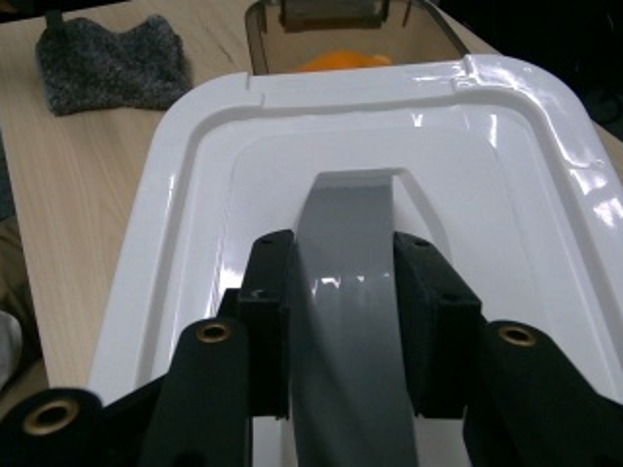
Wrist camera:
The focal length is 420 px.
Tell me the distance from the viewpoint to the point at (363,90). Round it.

The depth of the point at (363,90) is 0.19 m.

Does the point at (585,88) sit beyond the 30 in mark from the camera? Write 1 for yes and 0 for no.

1

